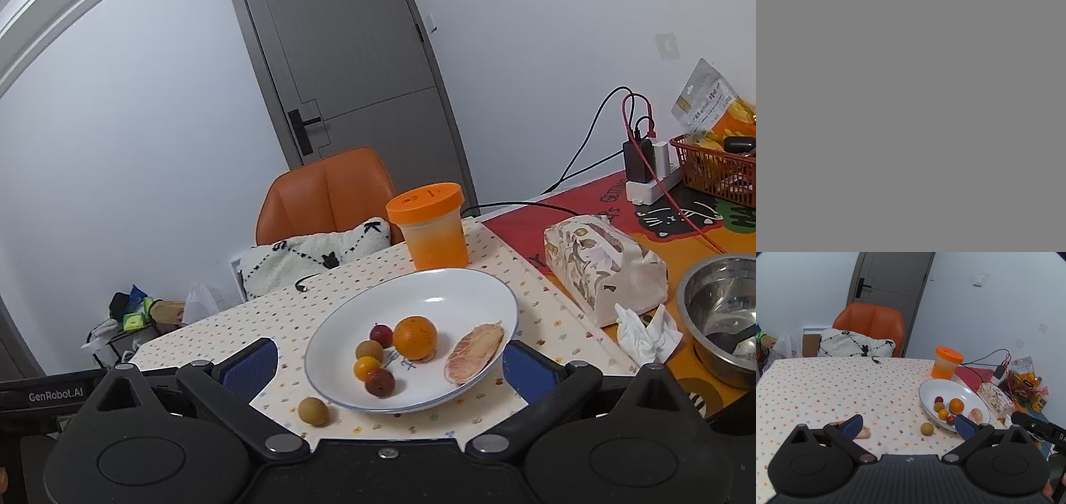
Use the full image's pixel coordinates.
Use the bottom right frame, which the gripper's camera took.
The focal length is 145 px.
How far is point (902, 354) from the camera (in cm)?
196.4
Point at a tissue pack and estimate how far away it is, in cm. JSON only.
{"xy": [995, 399], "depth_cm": 40.5}
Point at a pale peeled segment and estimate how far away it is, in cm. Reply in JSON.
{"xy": [975, 414], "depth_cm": 33.6}
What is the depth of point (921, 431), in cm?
28.0
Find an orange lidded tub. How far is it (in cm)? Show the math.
Pixel: (946, 362)
Opposite edges: (934, 361), (957, 366)
Size in pixels = sqrt((957 - 934)**2 + (366 - 361)**2) = 24 px
True size ~ 8.0 cm
Depth = focal length * true size / size in pixels = 145 * 8.0 / 24 = 48.3 cm
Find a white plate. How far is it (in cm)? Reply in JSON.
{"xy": [949, 385], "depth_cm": 42.3}
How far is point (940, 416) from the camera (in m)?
0.316
